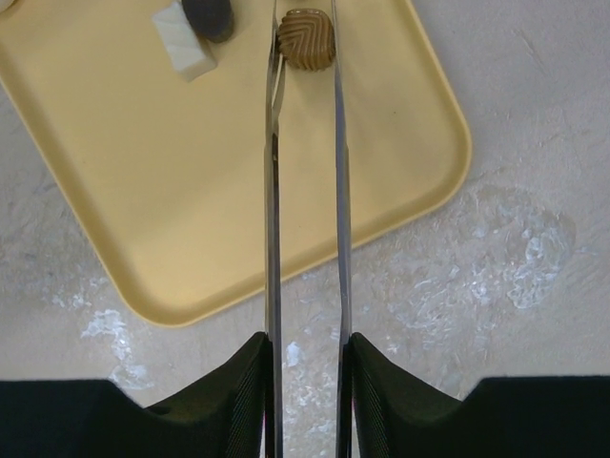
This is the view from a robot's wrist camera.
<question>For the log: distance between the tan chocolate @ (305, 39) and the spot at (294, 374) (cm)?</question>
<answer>19.4 centimetres</answer>
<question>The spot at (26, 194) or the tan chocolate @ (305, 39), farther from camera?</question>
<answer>the spot at (26, 194)</answer>
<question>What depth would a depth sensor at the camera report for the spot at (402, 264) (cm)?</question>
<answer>24.0 centimetres</answer>
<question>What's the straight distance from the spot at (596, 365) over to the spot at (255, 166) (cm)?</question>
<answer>23.0 centimetres</answer>
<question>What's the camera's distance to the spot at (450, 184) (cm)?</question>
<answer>22.3 centimetres</answer>
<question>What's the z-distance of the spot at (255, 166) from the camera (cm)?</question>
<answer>24.1 centimetres</answer>
